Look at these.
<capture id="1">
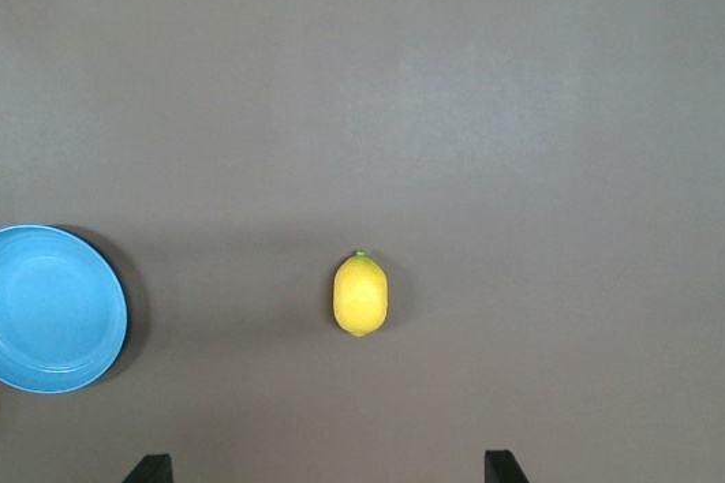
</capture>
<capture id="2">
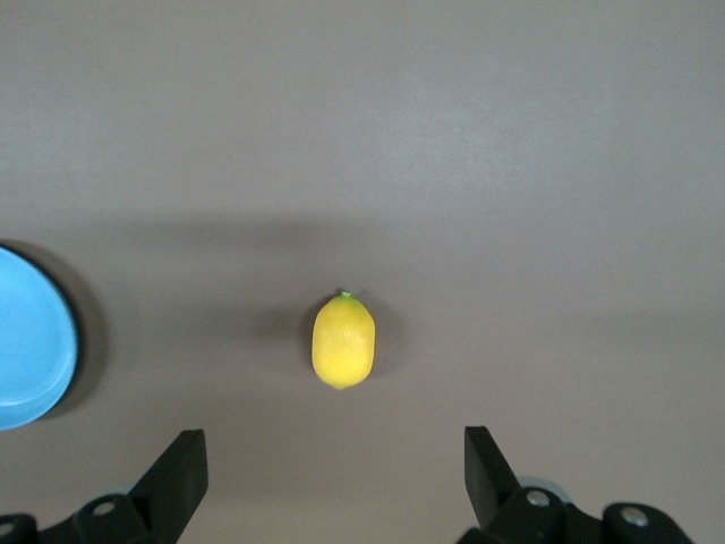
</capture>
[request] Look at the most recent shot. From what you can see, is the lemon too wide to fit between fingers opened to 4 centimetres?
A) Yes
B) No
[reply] A
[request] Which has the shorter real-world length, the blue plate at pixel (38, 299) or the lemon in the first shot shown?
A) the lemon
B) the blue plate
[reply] A
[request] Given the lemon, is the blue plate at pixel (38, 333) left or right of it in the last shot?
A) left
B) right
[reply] A
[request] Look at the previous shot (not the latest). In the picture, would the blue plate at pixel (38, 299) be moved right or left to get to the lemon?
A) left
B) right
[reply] B
